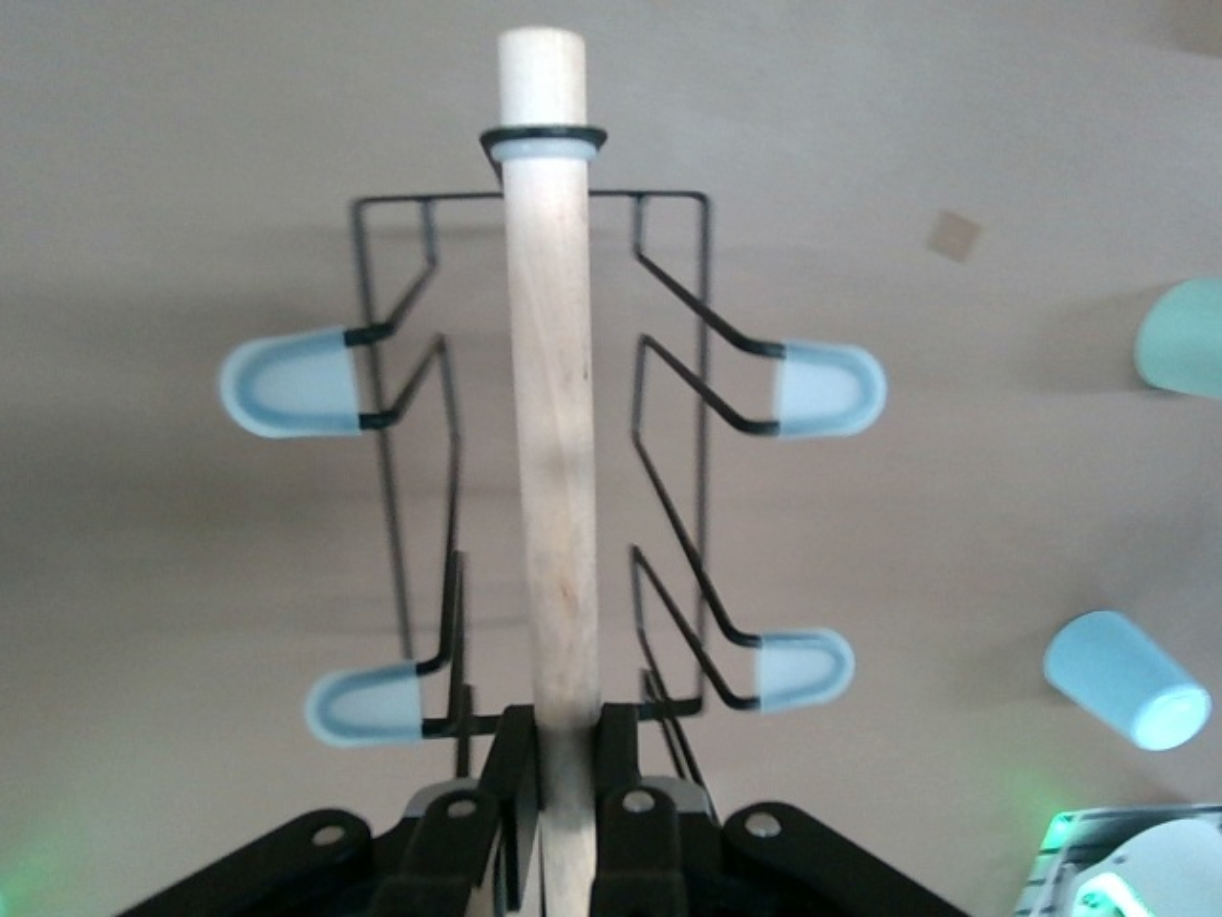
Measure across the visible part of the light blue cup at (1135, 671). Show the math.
Real size ≈ 6.5 cm
Opposite edges: (1101, 719), (1156, 645)
Size in pixels = sqrt((1156 - 1101)^2 + (719 - 645)^2) = 92 px
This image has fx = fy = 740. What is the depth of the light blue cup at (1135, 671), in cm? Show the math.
Distance from the camera = focal length * real size / size in pixels = 740 * 6.5 / 92 = 52.3 cm
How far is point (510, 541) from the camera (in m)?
0.465
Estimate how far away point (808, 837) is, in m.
0.106
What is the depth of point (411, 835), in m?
0.115
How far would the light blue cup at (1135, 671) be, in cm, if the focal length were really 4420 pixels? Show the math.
Distance from the camera = focal length * real size / size in pixels = 4420 * 6.5 / 92 = 312.3 cm
